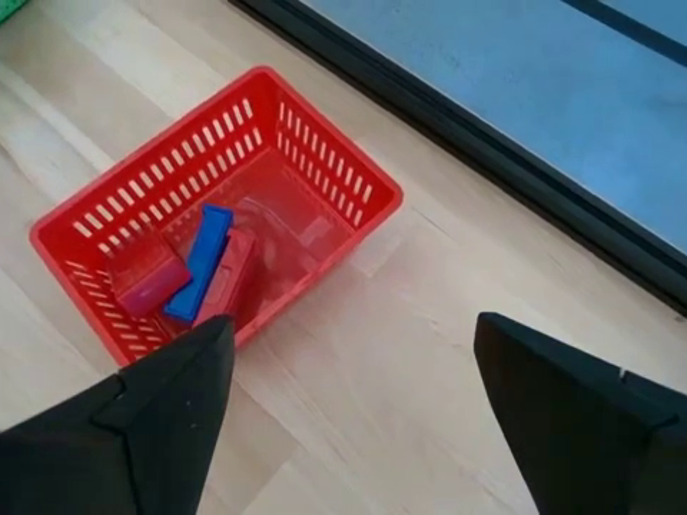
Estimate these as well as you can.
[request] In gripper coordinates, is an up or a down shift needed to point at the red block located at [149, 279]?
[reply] down
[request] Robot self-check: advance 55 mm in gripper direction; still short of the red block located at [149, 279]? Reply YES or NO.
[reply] YES
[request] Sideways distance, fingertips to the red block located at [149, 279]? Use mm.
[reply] 93 to the left
